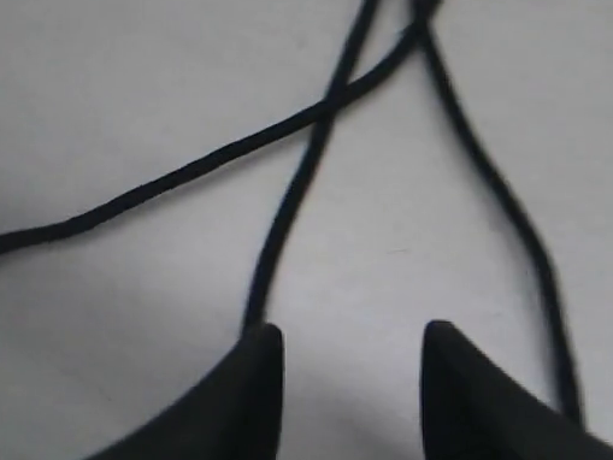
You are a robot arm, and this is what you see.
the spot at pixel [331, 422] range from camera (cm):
21.5
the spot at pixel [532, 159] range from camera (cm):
23.3
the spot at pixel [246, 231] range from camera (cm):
23.6
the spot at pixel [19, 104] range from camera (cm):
25.9
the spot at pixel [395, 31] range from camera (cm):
25.3
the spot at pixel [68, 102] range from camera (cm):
25.7
